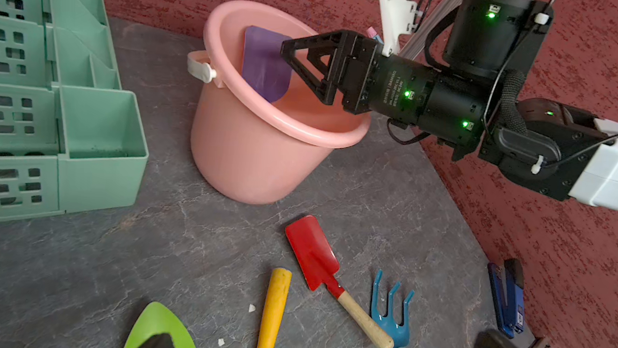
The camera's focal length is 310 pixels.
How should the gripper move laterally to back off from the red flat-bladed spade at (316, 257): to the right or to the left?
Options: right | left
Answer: right
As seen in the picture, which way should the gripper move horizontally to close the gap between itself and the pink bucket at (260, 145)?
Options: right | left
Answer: left
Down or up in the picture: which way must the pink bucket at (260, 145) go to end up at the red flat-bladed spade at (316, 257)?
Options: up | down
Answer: down
